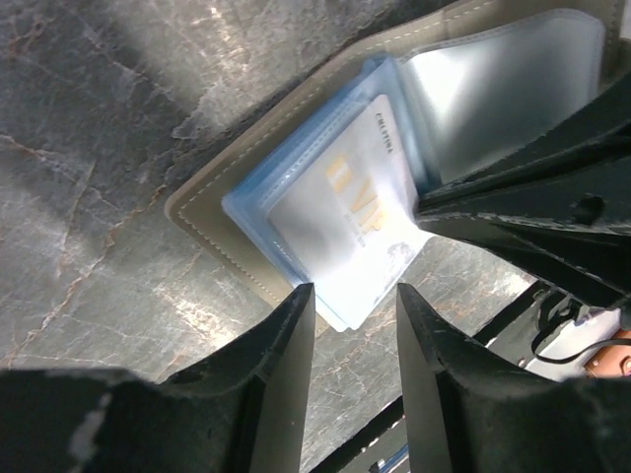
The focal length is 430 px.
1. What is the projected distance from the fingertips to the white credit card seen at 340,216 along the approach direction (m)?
0.016 m.
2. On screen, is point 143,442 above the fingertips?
No.
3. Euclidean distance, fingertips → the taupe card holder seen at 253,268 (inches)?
1.5 in.
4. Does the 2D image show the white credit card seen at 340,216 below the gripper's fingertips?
No.
